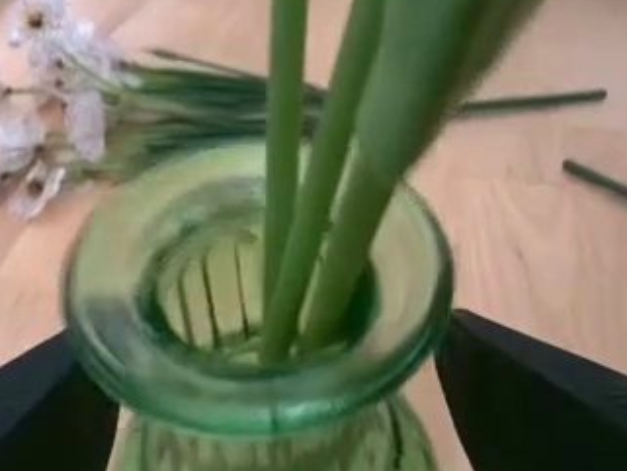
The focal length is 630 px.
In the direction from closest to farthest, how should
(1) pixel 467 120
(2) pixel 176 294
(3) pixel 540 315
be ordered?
(2) pixel 176 294 < (3) pixel 540 315 < (1) pixel 467 120

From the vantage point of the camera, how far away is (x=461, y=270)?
25.9cm

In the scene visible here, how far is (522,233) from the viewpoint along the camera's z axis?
0.275m

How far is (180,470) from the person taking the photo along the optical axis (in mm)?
104

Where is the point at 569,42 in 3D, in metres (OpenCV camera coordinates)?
(0.145, -0.111, 0.386)

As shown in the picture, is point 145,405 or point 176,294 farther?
point 176,294

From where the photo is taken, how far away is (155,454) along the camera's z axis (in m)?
0.108

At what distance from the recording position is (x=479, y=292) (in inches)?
9.91

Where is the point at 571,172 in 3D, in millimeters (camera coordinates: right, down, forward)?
(114, -28, 302)

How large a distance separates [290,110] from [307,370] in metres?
0.033

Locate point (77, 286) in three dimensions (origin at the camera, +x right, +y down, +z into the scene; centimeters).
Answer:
(-3.1, 0.7, 8.0)

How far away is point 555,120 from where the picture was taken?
1.086 ft

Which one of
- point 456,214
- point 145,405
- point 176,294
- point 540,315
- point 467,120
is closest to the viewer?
point 145,405

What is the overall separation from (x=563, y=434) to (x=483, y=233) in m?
0.203

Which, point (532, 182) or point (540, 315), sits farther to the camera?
point (532, 182)

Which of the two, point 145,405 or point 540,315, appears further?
point 540,315

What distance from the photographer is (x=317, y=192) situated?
0.244ft

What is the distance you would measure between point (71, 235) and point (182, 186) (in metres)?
0.198

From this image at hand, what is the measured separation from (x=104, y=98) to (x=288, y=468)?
0.821 ft

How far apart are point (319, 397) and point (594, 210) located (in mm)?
245

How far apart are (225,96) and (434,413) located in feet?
0.613

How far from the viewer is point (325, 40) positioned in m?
0.393

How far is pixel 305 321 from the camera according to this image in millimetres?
84
